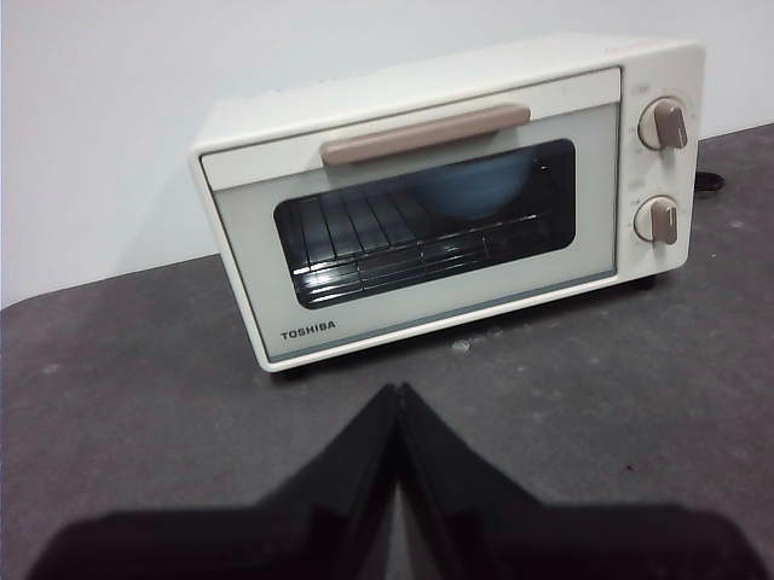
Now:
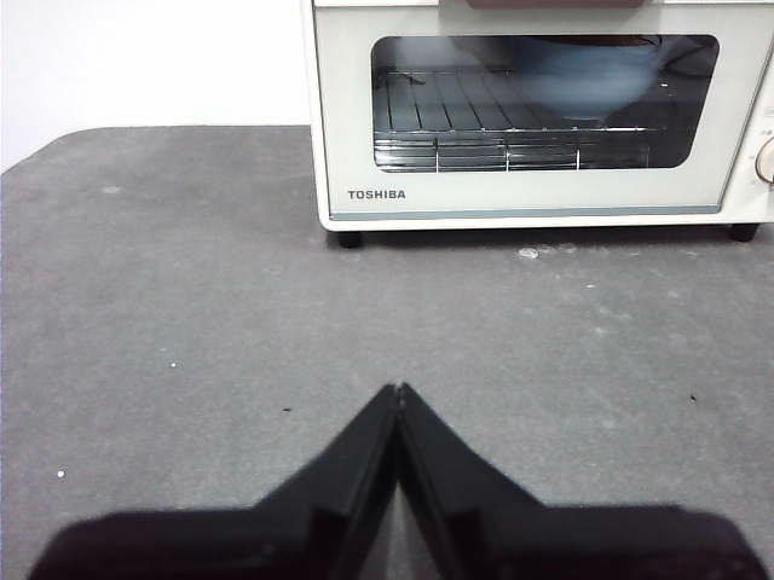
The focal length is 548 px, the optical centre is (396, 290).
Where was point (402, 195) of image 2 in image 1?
[332, 325]
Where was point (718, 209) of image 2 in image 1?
[615, 272]
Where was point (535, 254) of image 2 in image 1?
[467, 345]
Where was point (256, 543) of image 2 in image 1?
on the gripper
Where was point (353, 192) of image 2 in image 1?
[286, 334]
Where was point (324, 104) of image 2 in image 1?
[241, 269]
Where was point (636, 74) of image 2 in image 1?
[510, 178]
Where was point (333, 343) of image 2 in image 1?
hidden
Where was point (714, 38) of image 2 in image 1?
[567, 140]
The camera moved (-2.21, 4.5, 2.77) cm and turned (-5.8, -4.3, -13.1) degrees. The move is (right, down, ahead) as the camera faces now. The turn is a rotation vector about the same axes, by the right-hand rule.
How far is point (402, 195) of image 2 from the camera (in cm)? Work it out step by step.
Match in image 1: (332, 325)
Lens distortion: small
With the camera's turn undone = (332, 325) rotated by (5.8, 4.3, 13.1) degrees = (373, 259)
Shift in y = 259 - 195 = 64 px
Pixels from centre = 259 - 290 = -31 px
Depth = (focal length · move down - pixels from centre · move ahead) / shift = (548 · 4.5 - (-31) · 2.77) / 64 = (2466 - (-85.87)) / 64 = 2551.87 / 64 = 39.9 cm
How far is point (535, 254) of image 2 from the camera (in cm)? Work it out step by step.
Match in image 1: (467, 345)
Lens distortion: small
With the camera's turn undone = (467, 345) rotated by (5.8, 4.3, 13.1) degrees = (500, 310)
Shift in y = 310 - 254 = 56 px
Pixels from centre = 310 - 290 = 20 px
Depth = (focal length · move down - pixels from centre · move ahead) / shift = (548 · 4.5 - 20 · 2.77) / 56 = (2466 - 55.4) / 56 = 2410.6 / 56 = 43.0 cm
